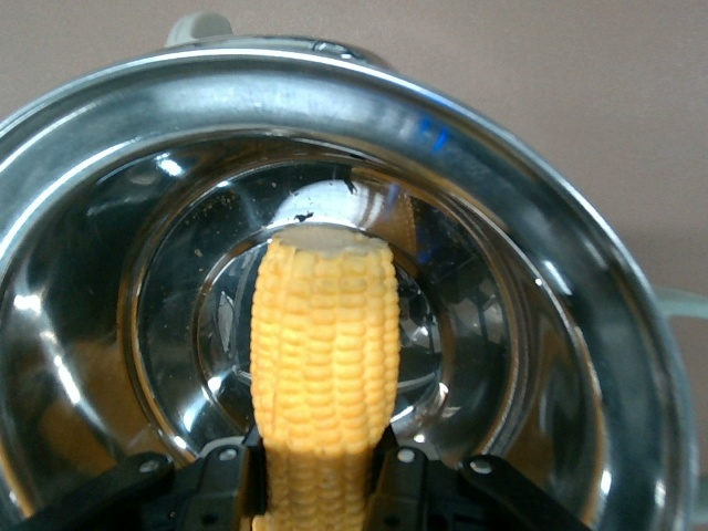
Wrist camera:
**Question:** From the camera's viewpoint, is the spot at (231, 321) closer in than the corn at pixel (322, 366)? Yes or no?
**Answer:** no

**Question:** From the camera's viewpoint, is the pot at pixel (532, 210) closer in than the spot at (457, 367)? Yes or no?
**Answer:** yes

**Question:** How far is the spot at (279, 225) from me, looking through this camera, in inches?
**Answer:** 7.5 in or so.

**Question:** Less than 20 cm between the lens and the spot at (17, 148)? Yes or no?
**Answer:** yes

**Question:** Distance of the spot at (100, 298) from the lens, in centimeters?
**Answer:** Depth: 17.3 cm.

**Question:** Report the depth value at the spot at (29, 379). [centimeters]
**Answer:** Close to 16.2 cm.

